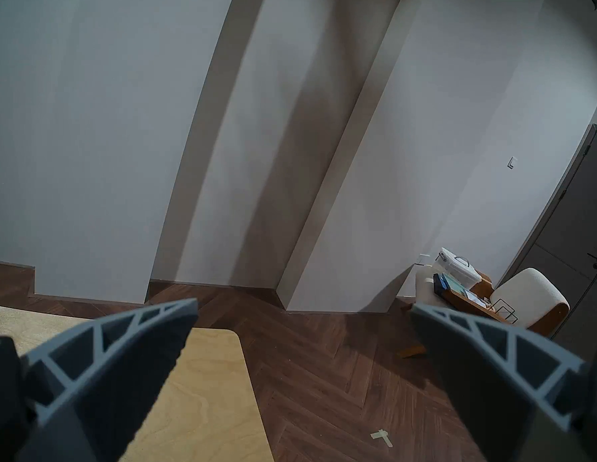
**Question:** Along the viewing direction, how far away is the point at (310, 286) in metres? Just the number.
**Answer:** 1.9

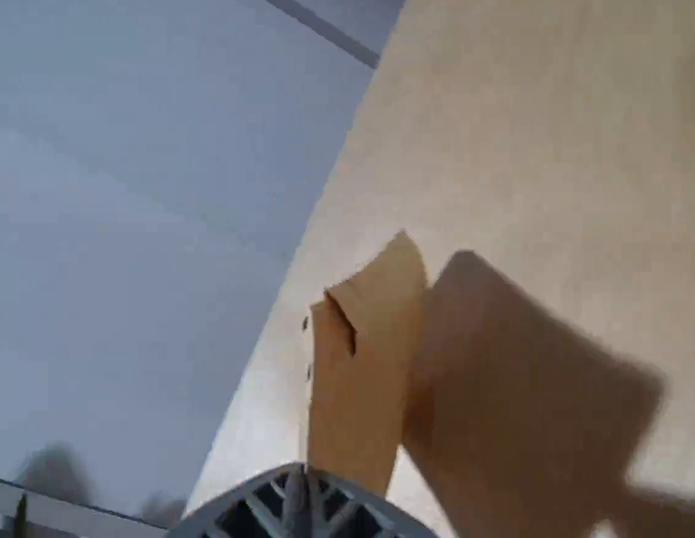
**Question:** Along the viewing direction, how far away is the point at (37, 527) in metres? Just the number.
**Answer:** 1.2

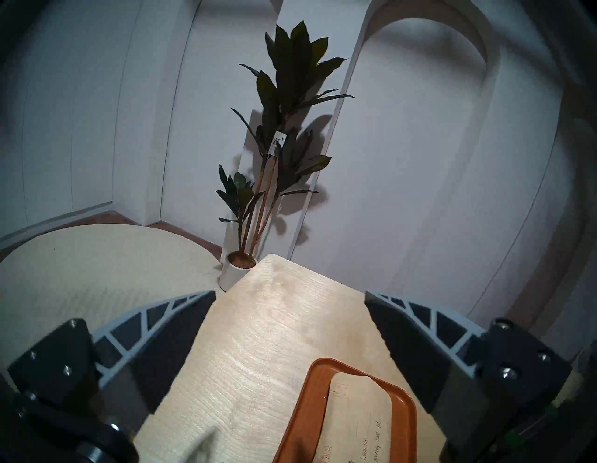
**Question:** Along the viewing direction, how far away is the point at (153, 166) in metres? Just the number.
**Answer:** 1.7

